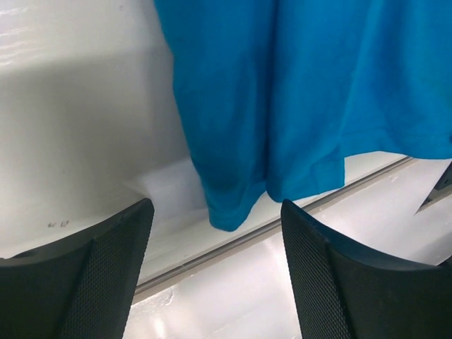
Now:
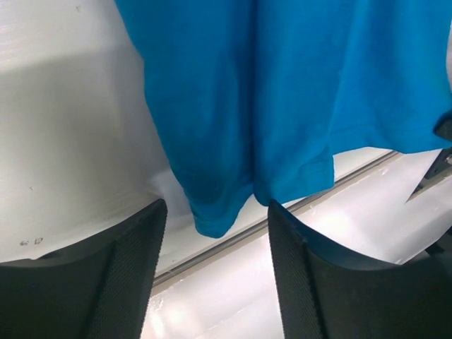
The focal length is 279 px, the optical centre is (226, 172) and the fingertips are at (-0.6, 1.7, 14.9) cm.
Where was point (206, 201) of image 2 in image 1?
[223, 192]
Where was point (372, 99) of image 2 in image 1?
[383, 105]
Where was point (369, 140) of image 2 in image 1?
[379, 144]
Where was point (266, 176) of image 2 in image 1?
[280, 173]
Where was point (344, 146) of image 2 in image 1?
[355, 149]
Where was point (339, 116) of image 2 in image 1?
[351, 119]
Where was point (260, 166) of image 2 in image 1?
[274, 162]
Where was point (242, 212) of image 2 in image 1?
[254, 209]
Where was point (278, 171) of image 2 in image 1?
[291, 168]
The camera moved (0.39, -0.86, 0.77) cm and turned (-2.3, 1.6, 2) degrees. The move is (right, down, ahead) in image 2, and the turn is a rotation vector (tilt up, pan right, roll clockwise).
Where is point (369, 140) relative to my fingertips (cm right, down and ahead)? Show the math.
In image 1: (379, 144)
Lens distortion: small
Corrected for the turn = (379, 144) rotated by (2.3, -1.6, -2) degrees = (369, 128)
Shift in y = 128 − 140 = -12 px
Pixels from centre = 128 − 172 = -44 px
Depth = (focal length × move down − pixels from centre × move ahead) / shift = (279 × (-0.86) − (-44) × 0.77) / (-12) = (-239.94 − (-33.88)) / (-12) = -206.06 / (-12) = 17.2 cm
Right of the camera = (x − centre x) × depth / focal length = (369 − 226) × 17.2 / 279 = 8.8 cm
Down from the camera = (y − centre y) × depth / focal length = (140 − 172) × 17.2 / 279 = -2.0 cm
From the fingertips = (right, down, depth) − fingertips = (8.8, -2.0, 17.2) − (-0.6, 1.7, 14.9) = (9.4, -3.7, 2.3) cm
If I closed now, would that point be between the fingertips? no
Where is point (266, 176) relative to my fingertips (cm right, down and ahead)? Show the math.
In image 1: (280, 173)
Lens distortion: small
Corrected for the turn = (280, 173) rotated by (2.3, -1.6, -2) degrees = (272, 160)
Shift in y = 160 − 176 = -16 px
Pixels from centre = 160 − 172 = -12 px
Depth = (focal length × move down − pixels from centre × move ahead) / shift = (279 × (-0.86) − (-12) × 0.77) / (-16) = (-239.94 − (-9.24)) / (-16) = -230.7 / (-16) = 14.4 cm
Right of the camera = (x − centre x) × depth / focal length = (266 − 226) × 14.4 / 279 = 2.1 cm
Down from the camera = (y − centre y) × depth / focal length = (176 − 172) × 14.4 / 279 = 0.2 cm
From the fingertips = (right, down, depth) − fingertips = (2.1, 0.2, 14.4) − (-0.6, 1.7, 14.9) = (2.7, -1.5, -0.5) cm
If I closed now, would that point be between the fingertips? maybe
